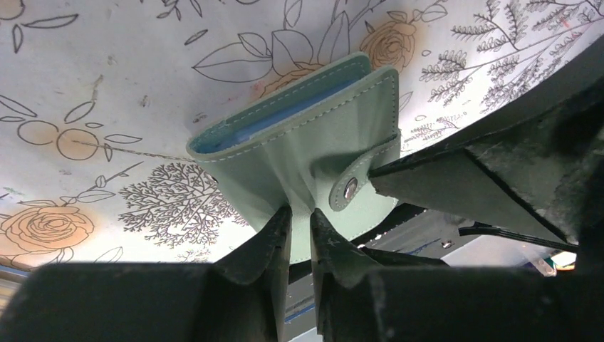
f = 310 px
(1) Relative to the gripper, how far over to the left or right is the sage-green card holder @ (290, 153)?
Solution: Left: 0.003 meters
